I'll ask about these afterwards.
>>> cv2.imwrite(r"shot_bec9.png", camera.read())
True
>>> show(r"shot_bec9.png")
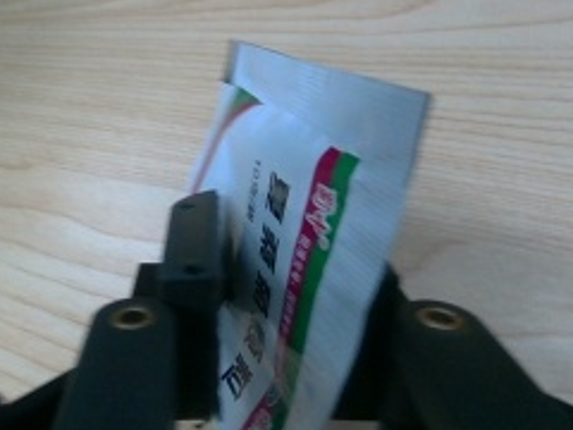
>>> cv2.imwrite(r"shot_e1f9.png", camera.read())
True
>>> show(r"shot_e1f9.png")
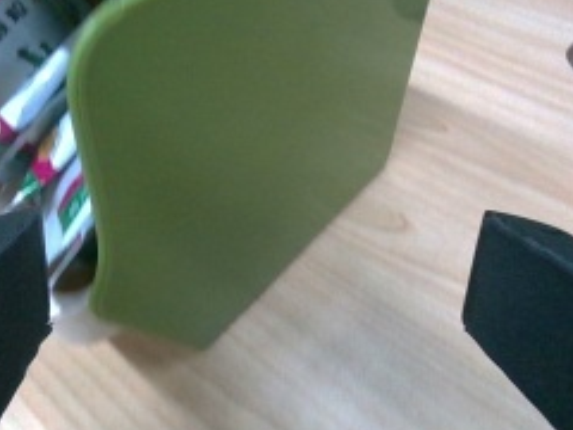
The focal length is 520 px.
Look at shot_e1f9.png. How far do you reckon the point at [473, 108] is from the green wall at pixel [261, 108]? 0.172 m.
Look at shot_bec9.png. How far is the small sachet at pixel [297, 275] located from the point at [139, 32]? 0.153 m.
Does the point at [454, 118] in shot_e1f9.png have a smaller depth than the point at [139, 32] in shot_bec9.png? No.
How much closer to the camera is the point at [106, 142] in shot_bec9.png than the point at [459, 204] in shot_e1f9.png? 0.056 m.
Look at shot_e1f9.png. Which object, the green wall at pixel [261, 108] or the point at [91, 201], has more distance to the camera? The green wall at pixel [261, 108].
